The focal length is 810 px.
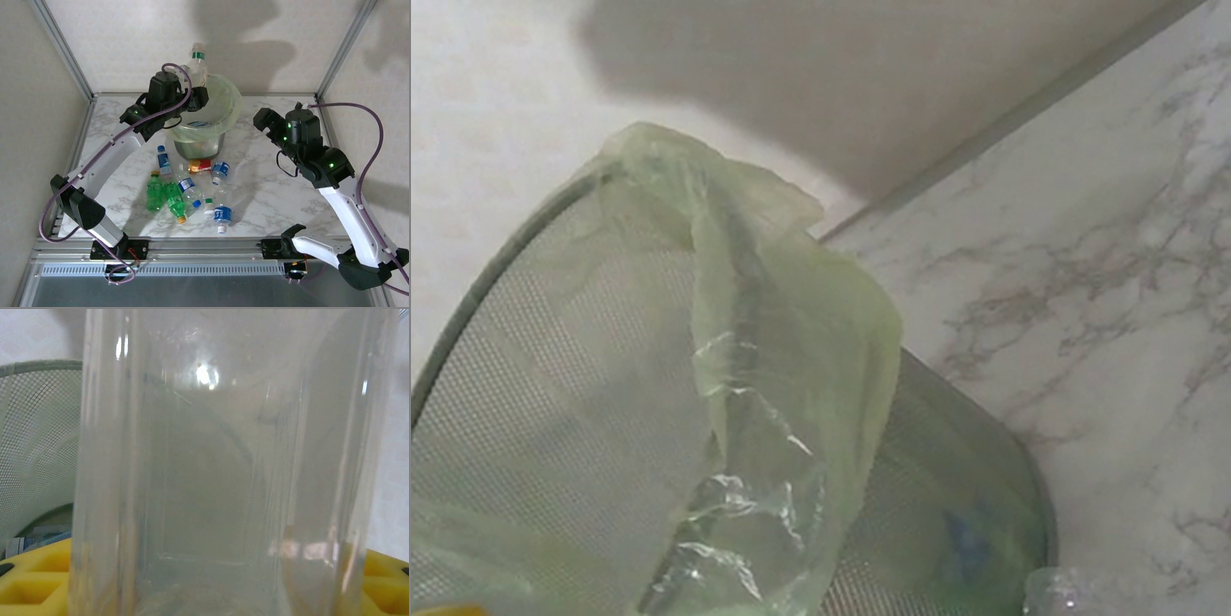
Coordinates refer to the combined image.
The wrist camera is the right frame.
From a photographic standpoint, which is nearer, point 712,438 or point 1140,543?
point 712,438

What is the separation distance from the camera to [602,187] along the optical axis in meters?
0.402

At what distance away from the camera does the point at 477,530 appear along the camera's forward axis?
1.420 feet

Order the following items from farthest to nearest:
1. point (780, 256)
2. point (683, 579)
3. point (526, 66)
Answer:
point (526, 66)
point (780, 256)
point (683, 579)

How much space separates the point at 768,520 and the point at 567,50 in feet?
1.424

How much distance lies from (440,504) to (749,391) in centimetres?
26.1

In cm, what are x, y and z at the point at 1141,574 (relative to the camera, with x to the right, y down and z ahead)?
(17.5, 14.5, 41.9)

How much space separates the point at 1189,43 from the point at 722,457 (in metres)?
0.476

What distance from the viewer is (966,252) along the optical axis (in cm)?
60.7

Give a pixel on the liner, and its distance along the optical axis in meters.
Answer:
[788,359], 0.255 meters

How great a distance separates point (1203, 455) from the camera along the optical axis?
0.423 meters

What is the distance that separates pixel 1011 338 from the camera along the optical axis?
21.45 inches

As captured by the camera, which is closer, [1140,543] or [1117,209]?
[1140,543]

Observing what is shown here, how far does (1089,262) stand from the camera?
528mm

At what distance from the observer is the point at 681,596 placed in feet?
0.800

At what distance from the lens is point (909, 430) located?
0.361 metres

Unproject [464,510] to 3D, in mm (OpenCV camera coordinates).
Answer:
(-187, 107, 434)

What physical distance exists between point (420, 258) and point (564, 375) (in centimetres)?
31.6
